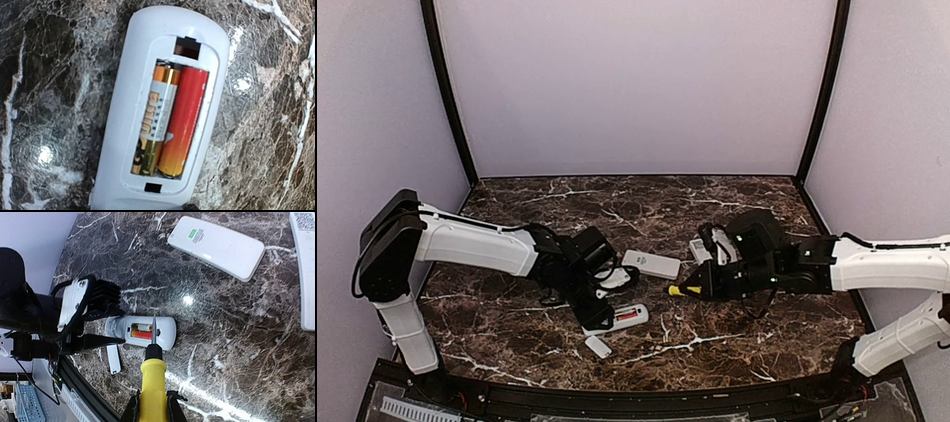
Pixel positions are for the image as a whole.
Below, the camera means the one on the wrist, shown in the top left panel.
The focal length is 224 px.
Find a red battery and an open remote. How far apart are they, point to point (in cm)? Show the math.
Red battery: pixel (184, 116), depth: about 8.0 cm
Open remote: pixel (144, 25), depth: about 7.9 cm
Difference in the image plane: about 3.6 cm
Depth difference = 8.0 - 7.9 = 0.1 cm
Total distance = sqrt(difference in the image plane^2 + depth difference^2) = sqrt(3.6^2 + 0.1^2) = 3.6 cm
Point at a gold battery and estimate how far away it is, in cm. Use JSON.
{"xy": [154, 123], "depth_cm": 8.0}
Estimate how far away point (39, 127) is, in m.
0.098
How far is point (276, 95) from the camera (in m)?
0.108
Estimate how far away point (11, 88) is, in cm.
9.5
